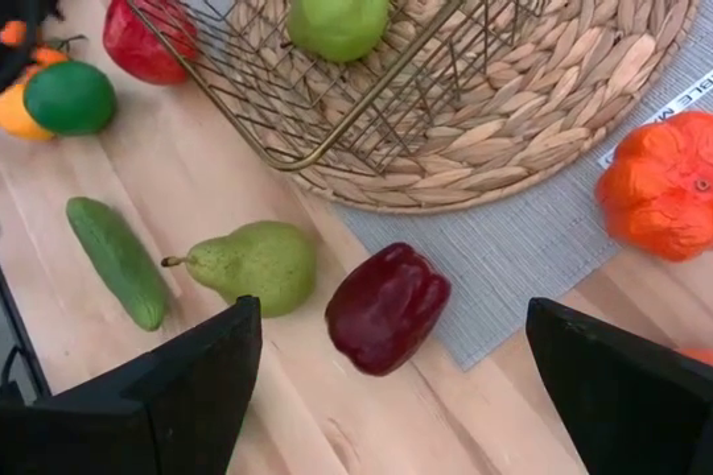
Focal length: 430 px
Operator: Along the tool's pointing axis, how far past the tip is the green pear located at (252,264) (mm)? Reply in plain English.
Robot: Roughly 171mm ahead of the tips.
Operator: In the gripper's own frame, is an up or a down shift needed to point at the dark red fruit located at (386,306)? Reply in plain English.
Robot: In gripper coordinates, pointing straight at the dark red fruit located at (386,306) requires the gripper to move down.
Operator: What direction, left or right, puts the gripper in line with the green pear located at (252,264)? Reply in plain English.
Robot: The green pear located at (252,264)? left.
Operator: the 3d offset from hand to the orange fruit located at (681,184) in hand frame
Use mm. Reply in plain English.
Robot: 154mm right, 7mm up and 118mm forward, relative to the hand.
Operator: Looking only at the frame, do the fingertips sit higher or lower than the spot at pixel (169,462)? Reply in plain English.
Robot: The fingertips are higher in the frame.
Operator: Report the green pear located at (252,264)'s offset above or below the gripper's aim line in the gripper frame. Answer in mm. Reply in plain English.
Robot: The gripper's vertical error to the green pear located at (252,264), expressed in its own frame, is 61mm down.
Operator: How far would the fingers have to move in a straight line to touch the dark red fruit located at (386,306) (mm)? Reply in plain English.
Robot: The dark red fruit located at (386,306) is 155mm away.
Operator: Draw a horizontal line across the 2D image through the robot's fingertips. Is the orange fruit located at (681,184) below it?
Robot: No.
